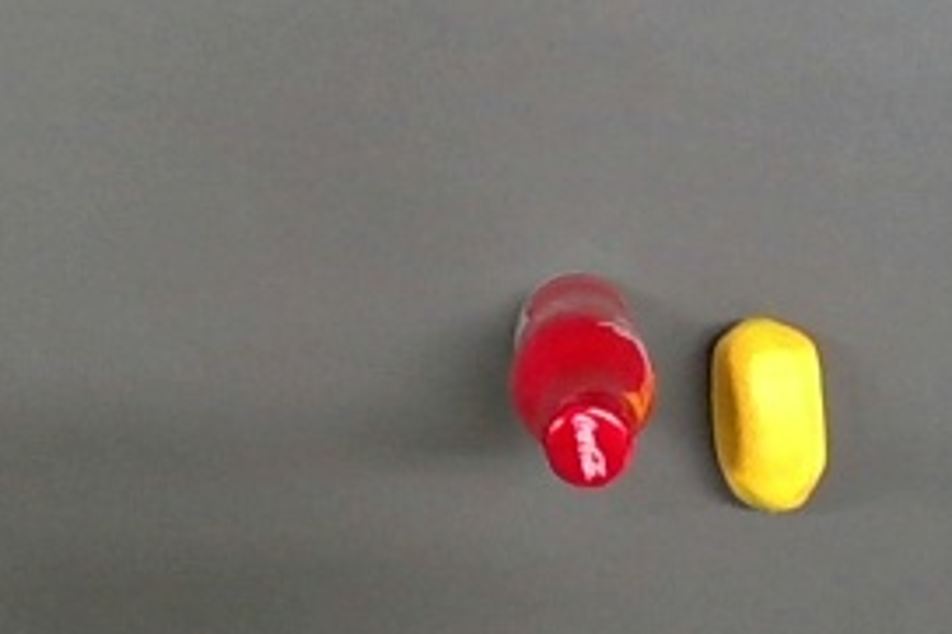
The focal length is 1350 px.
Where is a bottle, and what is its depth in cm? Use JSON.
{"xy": [586, 383], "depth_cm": 43.2}
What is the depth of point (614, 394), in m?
0.428
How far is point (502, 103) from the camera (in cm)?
57.9
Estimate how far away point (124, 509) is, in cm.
61.2
